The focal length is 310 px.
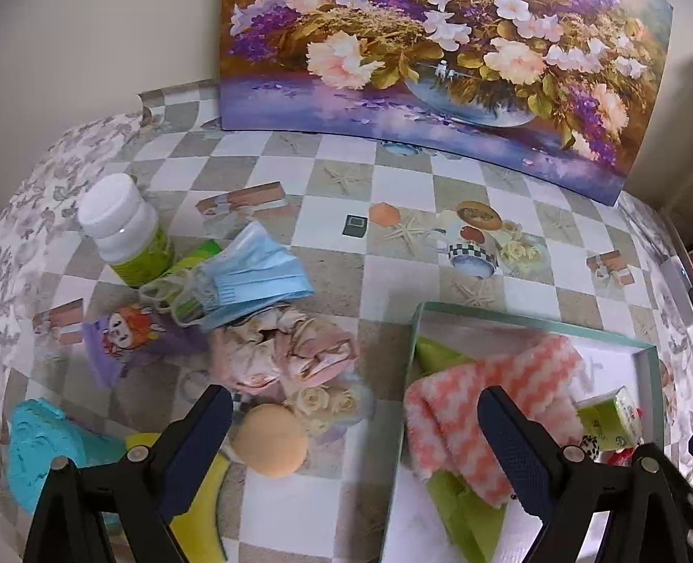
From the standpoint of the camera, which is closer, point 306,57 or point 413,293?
point 413,293

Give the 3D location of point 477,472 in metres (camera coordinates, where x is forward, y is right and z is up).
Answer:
(0.146, 0.077, -0.111)

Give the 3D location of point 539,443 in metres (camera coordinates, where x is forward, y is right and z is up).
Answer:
(0.067, 0.055, -0.045)

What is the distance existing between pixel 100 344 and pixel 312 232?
0.205 m

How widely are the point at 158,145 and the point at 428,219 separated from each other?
1.243 ft

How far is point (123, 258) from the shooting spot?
19.4cm

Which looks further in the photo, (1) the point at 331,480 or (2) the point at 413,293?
(2) the point at 413,293

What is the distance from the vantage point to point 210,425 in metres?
0.086

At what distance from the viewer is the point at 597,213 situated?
1.116 ft

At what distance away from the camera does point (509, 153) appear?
0.345 meters

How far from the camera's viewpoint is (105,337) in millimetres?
175

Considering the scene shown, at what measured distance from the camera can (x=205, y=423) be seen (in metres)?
0.084

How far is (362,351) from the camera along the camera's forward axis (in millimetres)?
232

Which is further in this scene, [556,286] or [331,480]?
[556,286]

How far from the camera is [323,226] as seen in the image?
0.289 meters

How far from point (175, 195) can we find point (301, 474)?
0.308m

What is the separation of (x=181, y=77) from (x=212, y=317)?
0.443 meters

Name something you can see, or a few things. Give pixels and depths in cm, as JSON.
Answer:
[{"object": "fluffy pink-and-white zigzag towel", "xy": [458, 410], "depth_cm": 15.9}]
